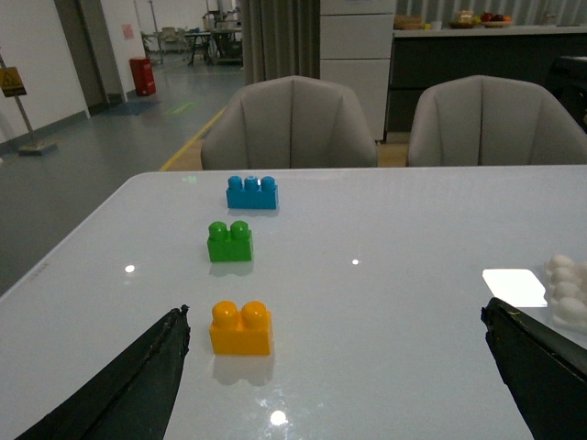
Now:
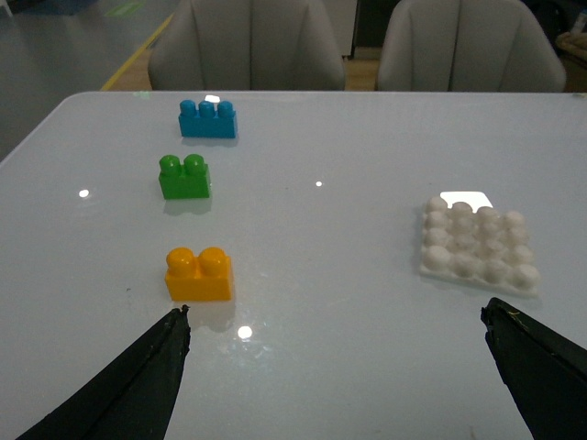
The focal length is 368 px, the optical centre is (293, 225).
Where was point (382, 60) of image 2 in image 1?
[412, 141]
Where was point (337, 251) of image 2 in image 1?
[373, 312]
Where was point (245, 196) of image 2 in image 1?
[284, 260]
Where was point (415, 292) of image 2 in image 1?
[455, 353]
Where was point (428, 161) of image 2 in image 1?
[462, 229]
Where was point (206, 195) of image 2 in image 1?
[249, 259]
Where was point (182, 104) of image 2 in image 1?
[229, 179]
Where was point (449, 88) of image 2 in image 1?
[479, 164]
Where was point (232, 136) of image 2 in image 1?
[273, 207]
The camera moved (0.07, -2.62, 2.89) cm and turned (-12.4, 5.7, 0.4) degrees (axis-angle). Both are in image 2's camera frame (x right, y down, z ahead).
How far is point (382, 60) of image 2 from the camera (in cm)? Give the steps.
In image 1: (412, 141)
Lens distortion: small
Without the rotation = (412, 141) rotated by (12.4, -5.7, -0.4) degrees = (379, 54)
Disparity in y = 54 - 60 = -6 px, too small to triangulate
Estimated depth ≈ 90.1 cm
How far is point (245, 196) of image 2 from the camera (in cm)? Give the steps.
In image 1: (284, 260)
Lens distortion: small
Without the rotation = (284, 260) rotated by (12.4, -5.7, -0.4) degrees = (247, 180)
Disparity in y = 180 - 196 = -16 px
Pixels from centre = 180 - 225 = -45 px
Depth = (focal length · move down - pixels from centre · move ahead) / disparity = (368 · (-2.62) - (-45) · 2.89) / (-16) = (-964.16 - (-130.05)) / (-16) = -834.11 / (-16) = 52.1 cm
